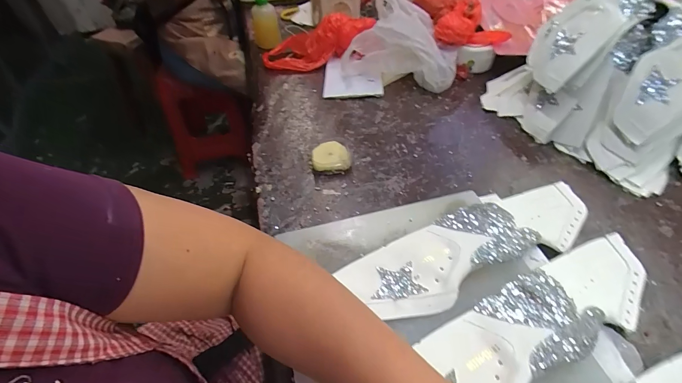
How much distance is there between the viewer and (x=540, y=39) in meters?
0.59

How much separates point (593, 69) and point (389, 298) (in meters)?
0.49

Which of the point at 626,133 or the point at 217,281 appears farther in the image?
the point at 626,133

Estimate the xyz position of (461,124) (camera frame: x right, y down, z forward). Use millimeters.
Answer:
(227, -127, 625)

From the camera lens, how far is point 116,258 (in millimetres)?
204

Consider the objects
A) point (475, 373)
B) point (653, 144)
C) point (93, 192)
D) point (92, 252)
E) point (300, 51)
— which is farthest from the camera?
point (300, 51)

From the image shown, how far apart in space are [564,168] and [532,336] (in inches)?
13.75

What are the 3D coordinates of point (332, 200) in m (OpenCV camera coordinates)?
(-0.014, 0.014, 0.509)

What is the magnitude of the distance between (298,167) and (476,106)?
38.5cm

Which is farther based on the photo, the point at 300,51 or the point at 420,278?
the point at 300,51

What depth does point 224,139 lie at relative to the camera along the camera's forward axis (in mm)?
1599

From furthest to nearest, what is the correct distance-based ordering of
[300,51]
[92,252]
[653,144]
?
[300,51] > [653,144] > [92,252]

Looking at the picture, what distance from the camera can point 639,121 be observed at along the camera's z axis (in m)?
0.49

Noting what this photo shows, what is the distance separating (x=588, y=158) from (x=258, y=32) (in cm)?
85.2

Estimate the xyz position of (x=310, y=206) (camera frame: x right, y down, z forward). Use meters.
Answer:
(-0.046, 0.023, 0.500)

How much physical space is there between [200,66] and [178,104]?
284mm

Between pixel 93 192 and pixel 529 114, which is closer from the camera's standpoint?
pixel 93 192

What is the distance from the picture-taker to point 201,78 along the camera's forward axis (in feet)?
4.04

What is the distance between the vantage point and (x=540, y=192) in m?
0.49

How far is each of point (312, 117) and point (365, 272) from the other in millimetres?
387

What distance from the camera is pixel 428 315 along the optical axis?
331 millimetres

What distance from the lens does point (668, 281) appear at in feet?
1.32

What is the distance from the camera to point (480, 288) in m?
0.34
